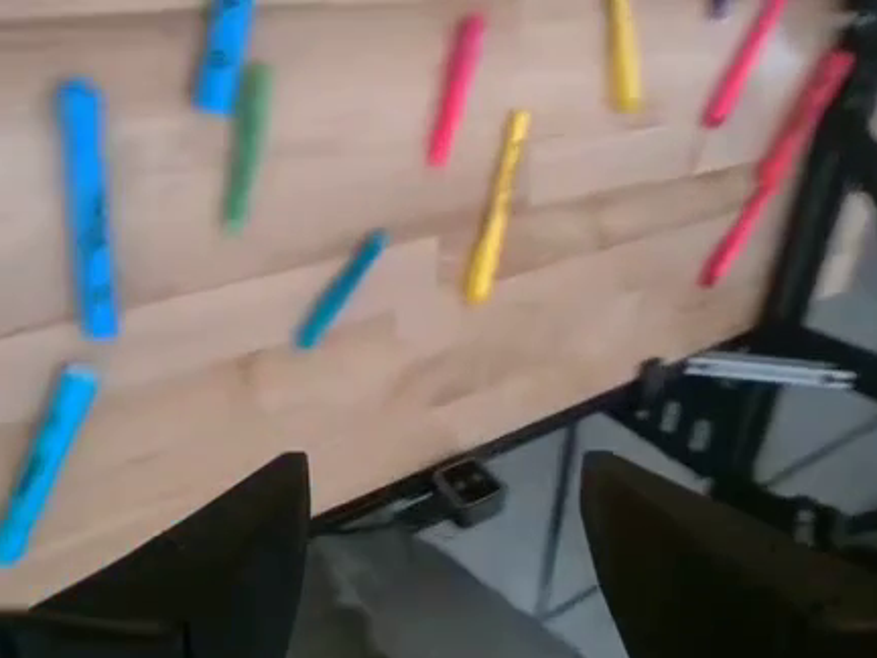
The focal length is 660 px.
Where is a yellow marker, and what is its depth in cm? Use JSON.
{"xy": [482, 271], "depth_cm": 46.4}
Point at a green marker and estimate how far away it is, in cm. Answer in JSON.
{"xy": [256, 84], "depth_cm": 33.3}
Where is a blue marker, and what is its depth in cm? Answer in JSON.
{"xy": [76, 386], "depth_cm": 34.4}
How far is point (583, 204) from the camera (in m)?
0.500
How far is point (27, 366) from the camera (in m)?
0.338
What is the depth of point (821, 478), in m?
3.464
